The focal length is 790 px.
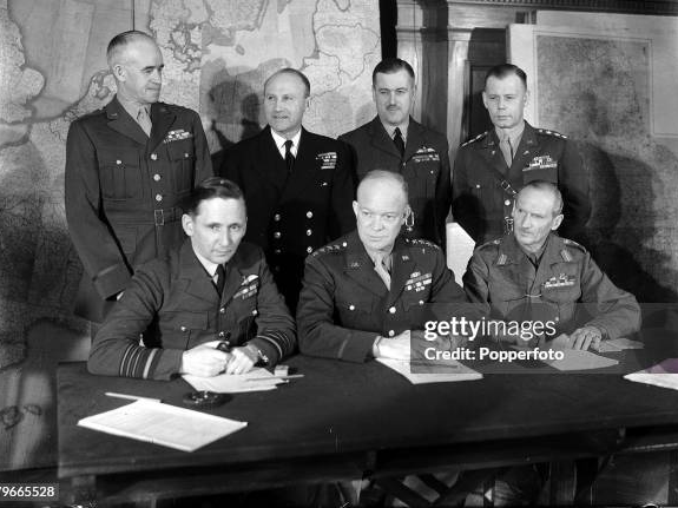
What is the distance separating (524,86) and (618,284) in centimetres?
192

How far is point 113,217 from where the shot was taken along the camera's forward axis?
10.8 ft

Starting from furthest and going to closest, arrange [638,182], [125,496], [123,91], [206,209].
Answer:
[638,182], [123,91], [206,209], [125,496]

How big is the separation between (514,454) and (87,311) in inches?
77.3

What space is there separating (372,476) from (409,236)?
6.20 ft

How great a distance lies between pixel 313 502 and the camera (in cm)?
247

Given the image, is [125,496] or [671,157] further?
[671,157]

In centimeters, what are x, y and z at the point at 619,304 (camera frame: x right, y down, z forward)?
(113, 20, 318)

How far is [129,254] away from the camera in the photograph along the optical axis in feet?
10.8

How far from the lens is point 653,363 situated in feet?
8.93

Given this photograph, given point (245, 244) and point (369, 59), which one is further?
point (369, 59)

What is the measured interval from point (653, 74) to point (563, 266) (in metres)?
2.48

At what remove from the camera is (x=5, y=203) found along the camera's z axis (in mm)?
4022

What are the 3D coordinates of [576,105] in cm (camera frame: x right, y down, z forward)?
(147, -92, 493)

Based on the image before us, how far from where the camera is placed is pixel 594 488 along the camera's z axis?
2735 millimetres

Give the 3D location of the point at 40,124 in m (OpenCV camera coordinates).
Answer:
(-1.52, -0.66, 4.04)

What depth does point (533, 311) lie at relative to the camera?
3240 millimetres

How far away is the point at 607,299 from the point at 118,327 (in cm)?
192

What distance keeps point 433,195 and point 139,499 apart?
2428 millimetres

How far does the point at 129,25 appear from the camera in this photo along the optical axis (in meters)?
4.16

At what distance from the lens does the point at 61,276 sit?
4.14 metres

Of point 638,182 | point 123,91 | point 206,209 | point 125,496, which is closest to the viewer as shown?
point 125,496

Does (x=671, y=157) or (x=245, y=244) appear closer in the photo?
(x=245, y=244)
